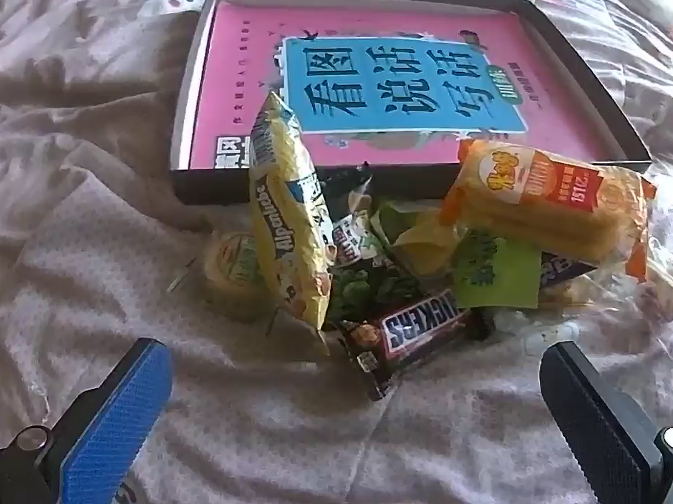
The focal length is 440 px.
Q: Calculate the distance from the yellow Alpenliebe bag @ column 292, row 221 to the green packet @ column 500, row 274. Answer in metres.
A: 0.096 metres
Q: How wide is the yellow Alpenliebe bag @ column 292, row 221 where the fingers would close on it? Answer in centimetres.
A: 3.3 centimetres
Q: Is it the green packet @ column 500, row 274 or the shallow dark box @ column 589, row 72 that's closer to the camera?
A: the green packet
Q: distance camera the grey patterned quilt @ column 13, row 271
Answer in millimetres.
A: 170 millimetres
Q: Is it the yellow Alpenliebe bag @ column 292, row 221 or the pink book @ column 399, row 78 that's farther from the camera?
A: the pink book
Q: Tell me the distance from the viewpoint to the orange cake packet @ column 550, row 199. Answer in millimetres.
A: 180 millimetres
